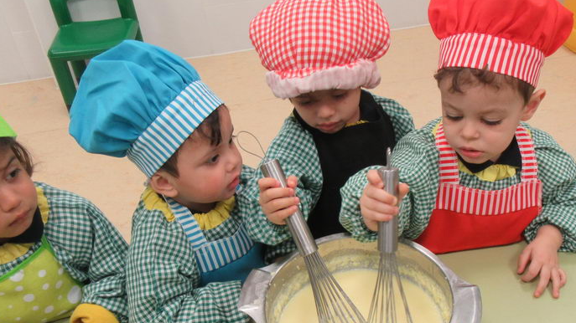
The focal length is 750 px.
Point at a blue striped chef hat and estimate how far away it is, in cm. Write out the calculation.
Position in the image: (140, 105)
Opposite edges: (71, 117), (212, 92)
Size in pixels = √((212 − 71)² + (117 − 92)²) = 143 px
Actual size ≈ 19.8 cm
Distance from the camera = focal length × actual size ÷ size in pixels = 750 × 19.8 ÷ 143 = 103.8 cm
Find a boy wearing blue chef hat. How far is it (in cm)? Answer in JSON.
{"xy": [175, 193], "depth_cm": 112.8}
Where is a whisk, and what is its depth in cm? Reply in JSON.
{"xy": [388, 290], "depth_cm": 103.0}
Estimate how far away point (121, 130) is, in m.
1.029
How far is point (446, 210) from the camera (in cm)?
122.1
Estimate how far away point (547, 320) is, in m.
1.063
